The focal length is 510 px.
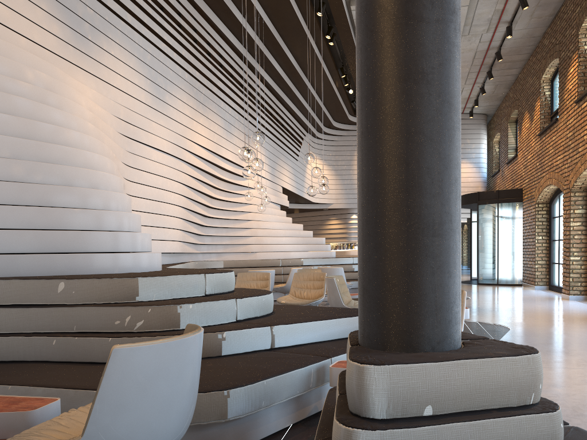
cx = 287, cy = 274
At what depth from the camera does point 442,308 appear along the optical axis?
1731 millimetres

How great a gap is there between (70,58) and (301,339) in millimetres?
3902

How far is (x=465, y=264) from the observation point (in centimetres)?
3004

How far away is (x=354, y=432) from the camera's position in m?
1.51

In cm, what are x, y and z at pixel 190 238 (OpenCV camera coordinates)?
(-173, -64, 902)

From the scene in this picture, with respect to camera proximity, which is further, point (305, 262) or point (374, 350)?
point (305, 262)

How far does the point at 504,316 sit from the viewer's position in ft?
26.0

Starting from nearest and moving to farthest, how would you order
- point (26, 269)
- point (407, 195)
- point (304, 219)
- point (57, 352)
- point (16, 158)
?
point (407, 195) → point (57, 352) → point (26, 269) → point (16, 158) → point (304, 219)

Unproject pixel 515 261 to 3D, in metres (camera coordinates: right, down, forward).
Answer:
(6.53, -0.38, 14.48)

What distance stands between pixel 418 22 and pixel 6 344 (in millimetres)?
3021

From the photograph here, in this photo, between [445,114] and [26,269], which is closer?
[445,114]

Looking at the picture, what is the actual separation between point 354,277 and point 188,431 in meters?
10.0

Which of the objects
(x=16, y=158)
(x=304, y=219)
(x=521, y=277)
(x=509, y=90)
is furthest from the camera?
(x=304, y=219)

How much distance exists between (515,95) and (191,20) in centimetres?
1102

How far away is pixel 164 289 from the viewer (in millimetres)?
3560

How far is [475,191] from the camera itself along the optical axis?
1903 centimetres

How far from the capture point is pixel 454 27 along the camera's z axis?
172 cm

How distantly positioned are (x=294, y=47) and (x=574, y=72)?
19.2ft

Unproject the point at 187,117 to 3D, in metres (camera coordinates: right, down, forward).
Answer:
(-1.58, -2.48, 7.96)

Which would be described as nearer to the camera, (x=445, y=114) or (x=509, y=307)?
(x=445, y=114)

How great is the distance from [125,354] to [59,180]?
2.90m

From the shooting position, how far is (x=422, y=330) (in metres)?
1.72

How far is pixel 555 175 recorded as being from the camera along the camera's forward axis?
11125 mm
